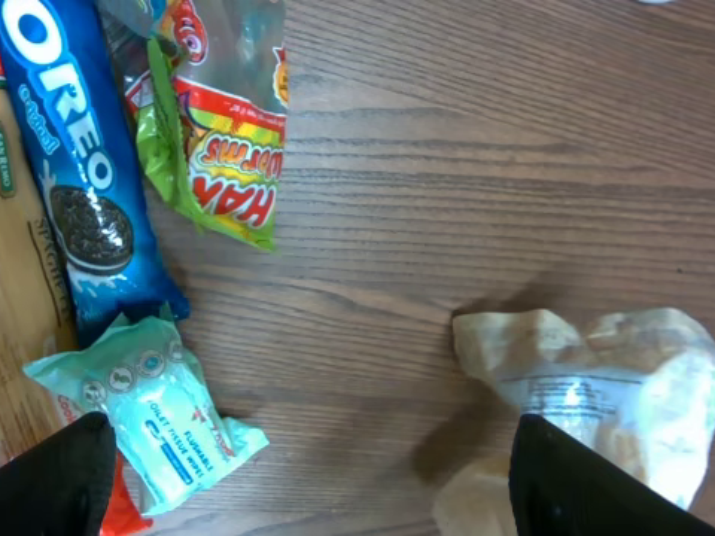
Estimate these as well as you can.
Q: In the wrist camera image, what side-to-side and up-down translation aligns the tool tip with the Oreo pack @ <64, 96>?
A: 11.0 cm to the left, 4.7 cm up
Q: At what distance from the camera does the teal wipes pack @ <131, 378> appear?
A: 23.7 cm
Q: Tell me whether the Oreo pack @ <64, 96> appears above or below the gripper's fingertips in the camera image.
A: above
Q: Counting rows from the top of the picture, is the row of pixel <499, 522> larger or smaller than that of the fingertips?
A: larger
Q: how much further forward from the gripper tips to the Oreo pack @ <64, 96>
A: 15.9 cm
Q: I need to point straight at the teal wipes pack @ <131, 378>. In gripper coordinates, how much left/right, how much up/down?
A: 8.6 cm to the left, 8.1 cm down
